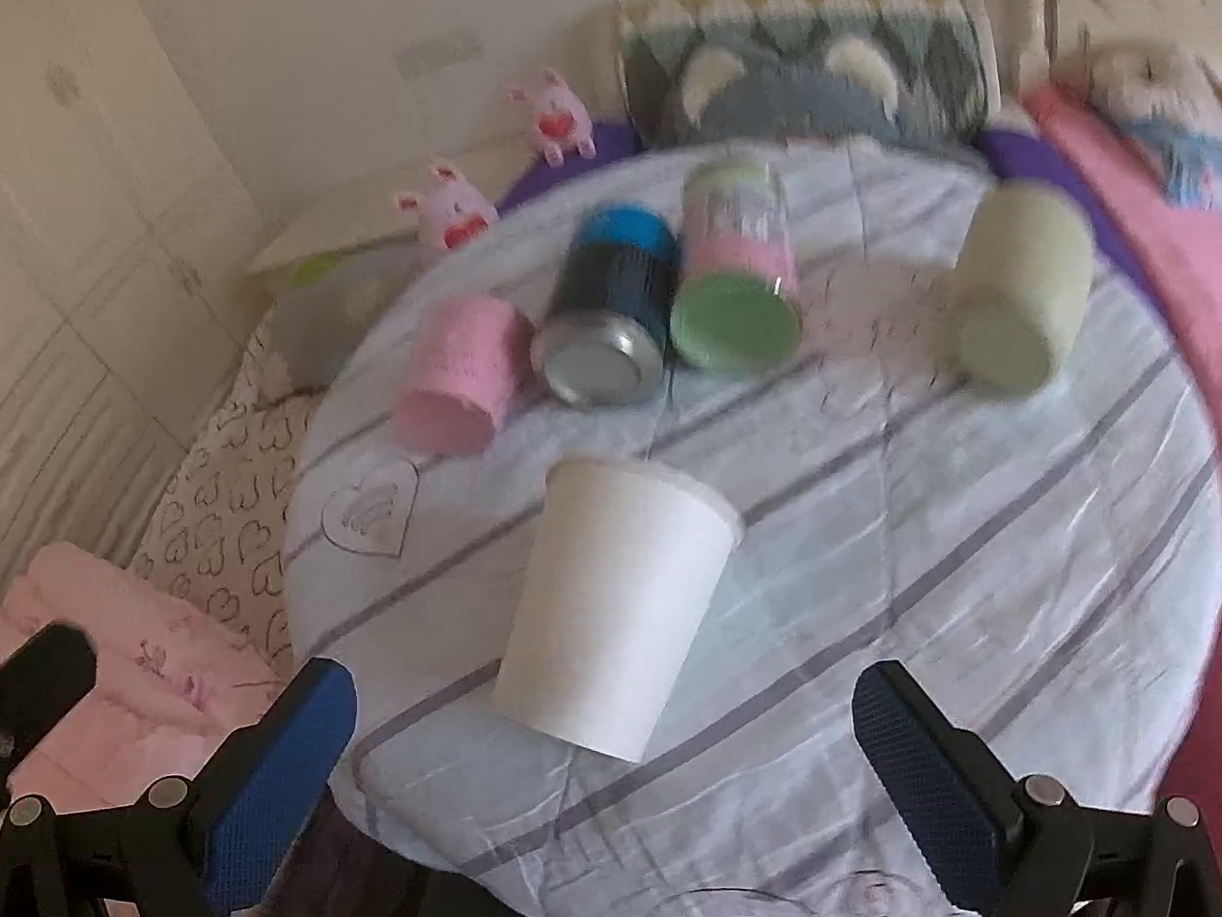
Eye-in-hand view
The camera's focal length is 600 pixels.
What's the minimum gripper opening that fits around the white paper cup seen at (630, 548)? About 59 millimeters.
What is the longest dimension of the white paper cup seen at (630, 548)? About 91 millimeters.
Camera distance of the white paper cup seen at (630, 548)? About 182 millimeters.
